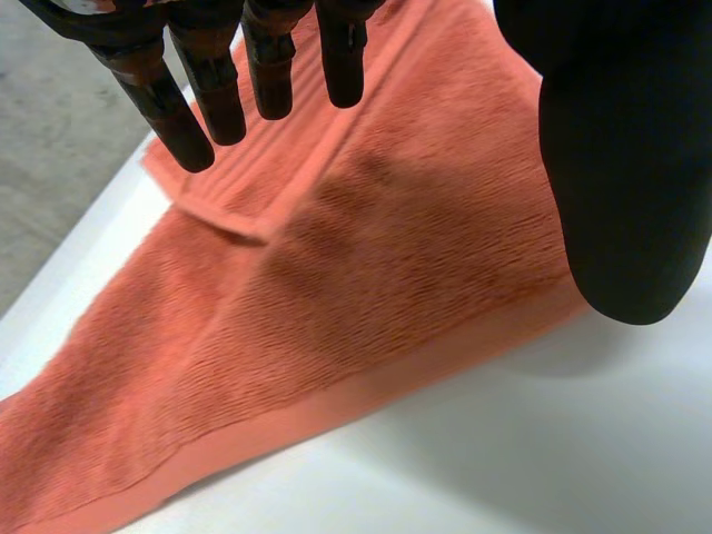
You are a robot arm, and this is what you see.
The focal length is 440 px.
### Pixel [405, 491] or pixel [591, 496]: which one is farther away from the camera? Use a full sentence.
Comparing pixel [591, 496] and pixel [405, 491], the more distant object is pixel [405, 491].

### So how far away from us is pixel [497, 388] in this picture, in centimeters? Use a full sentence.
From the lens, pixel [497, 388] is about 13.9cm away.

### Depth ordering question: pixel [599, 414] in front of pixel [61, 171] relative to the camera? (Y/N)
Y

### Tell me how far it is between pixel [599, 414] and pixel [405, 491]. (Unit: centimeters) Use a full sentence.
A string stretched from pixel [599, 414] to pixel [405, 491] would measure 6.4cm.

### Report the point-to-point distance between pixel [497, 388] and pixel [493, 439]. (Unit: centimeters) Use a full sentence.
The actual distance between pixel [497, 388] and pixel [493, 439] is close to 1.6cm.

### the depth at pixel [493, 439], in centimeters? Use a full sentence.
In camera coordinates, pixel [493, 439] has a depth of 13.1cm.

